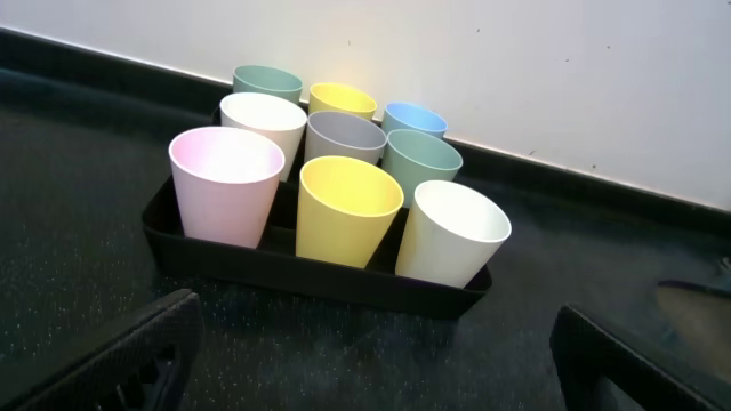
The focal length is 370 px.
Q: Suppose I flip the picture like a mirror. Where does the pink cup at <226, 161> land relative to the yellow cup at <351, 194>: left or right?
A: right
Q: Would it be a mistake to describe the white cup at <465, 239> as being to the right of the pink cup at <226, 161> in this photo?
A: no
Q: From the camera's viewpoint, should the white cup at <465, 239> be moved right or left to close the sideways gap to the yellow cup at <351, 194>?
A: left
